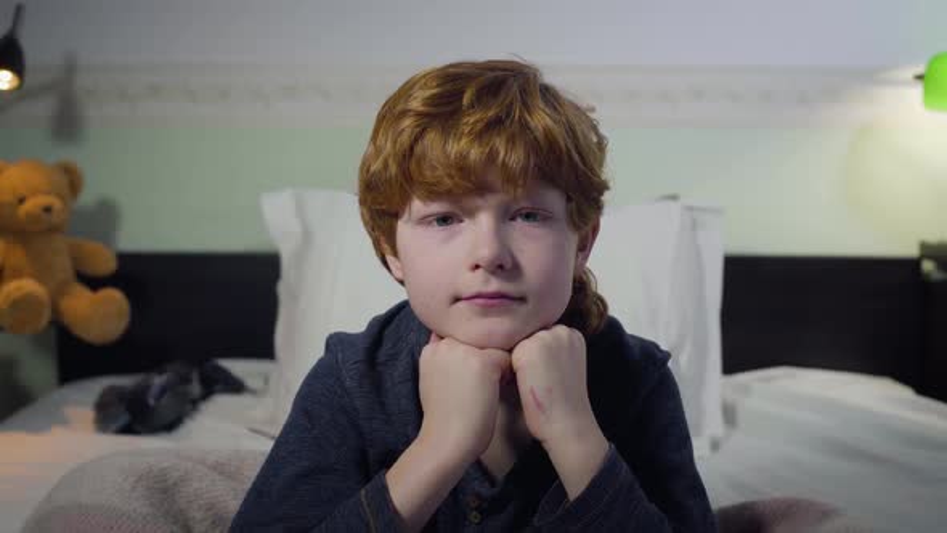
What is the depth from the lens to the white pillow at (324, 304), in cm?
139.5
